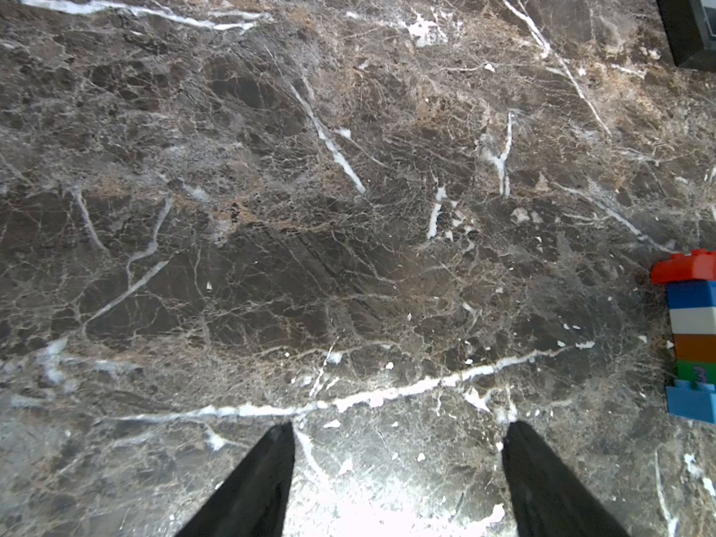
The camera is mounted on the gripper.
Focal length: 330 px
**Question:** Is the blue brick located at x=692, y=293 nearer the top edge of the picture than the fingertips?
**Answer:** Yes

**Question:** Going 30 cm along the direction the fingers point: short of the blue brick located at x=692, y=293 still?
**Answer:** No

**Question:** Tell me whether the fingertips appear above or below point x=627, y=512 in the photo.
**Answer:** Above

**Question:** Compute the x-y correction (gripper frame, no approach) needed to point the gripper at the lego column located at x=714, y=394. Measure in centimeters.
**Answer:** 22.6 cm right; 10.2 cm down

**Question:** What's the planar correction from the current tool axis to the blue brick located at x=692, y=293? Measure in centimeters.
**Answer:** 23.8 cm right; 6.0 cm down

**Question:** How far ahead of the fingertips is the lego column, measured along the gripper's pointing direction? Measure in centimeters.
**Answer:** 10.1 cm

